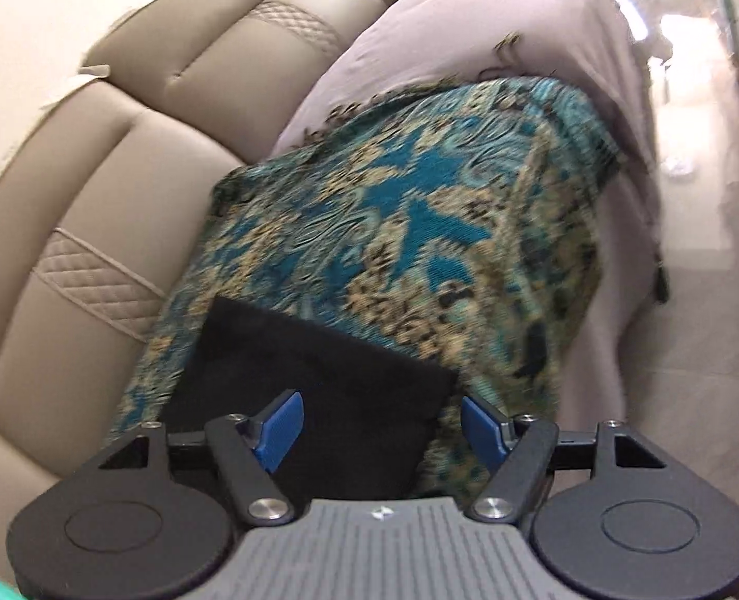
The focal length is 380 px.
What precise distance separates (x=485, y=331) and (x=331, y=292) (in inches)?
4.02

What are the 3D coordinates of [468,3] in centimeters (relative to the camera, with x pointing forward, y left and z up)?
(41.7, -13.6, 42.2)

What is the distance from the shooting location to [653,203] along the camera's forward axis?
326 mm

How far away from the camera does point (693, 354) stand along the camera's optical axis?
392 mm

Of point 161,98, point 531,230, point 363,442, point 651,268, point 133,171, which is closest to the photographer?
point 363,442

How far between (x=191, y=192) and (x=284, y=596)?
0.657 m

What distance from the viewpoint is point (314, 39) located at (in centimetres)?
70.6

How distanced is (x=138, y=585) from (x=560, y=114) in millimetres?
312

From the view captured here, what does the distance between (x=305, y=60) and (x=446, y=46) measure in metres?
0.431

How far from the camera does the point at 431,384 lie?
172 millimetres

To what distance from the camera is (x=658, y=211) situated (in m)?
0.334

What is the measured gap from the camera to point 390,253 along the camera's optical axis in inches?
9.06

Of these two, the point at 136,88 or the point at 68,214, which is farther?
the point at 136,88

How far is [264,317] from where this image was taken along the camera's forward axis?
0.839ft

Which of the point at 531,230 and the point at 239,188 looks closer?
the point at 531,230

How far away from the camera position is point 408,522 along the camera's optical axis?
0.174ft

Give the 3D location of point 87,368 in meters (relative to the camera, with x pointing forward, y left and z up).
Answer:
(0.478, 0.440, -0.104)

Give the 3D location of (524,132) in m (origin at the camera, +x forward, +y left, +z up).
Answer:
(0.226, -0.102, 0.112)

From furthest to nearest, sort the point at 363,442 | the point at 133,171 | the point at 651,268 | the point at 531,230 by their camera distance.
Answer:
1. the point at 133,171
2. the point at 651,268
3. the point at 531,230
4. the point at 363,442

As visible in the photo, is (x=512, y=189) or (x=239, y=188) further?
(x=239, y=188)

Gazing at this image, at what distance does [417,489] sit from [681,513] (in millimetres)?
127

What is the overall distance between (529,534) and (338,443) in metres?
0.139

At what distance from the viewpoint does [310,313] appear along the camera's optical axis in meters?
0.244
